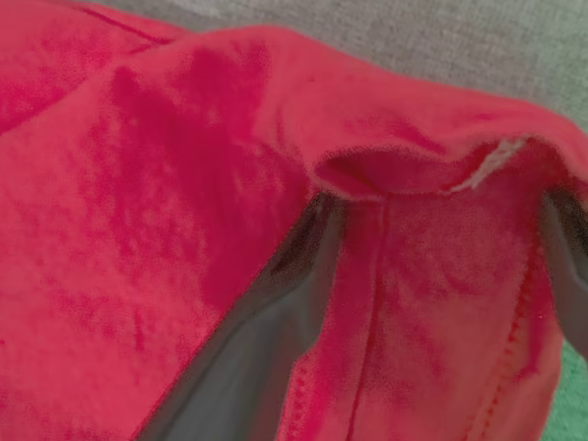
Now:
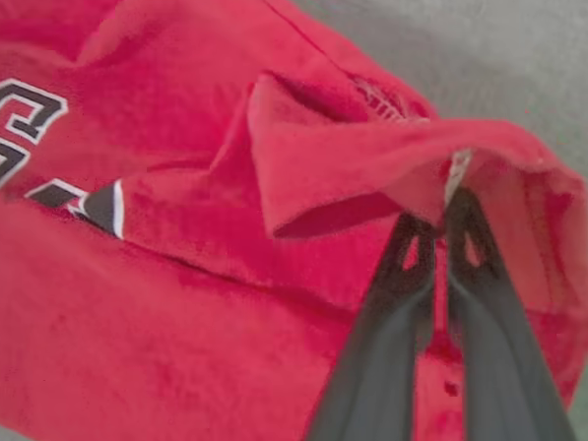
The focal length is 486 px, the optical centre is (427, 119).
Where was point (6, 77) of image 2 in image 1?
out of view
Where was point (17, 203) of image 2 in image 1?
out of view
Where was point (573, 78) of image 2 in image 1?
[473, 69]
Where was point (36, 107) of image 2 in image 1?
out of view
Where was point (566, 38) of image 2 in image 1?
out of view
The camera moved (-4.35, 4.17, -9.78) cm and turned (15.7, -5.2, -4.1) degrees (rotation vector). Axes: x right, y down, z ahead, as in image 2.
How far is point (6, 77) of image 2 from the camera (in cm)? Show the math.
Match in image 1: out of view, so can't triangulate
Depth ≈ 22.4 cm
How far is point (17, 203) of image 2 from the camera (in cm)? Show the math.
Match in image 1: out of view, so can't triangulate
Depth ≈ 20.3 cm
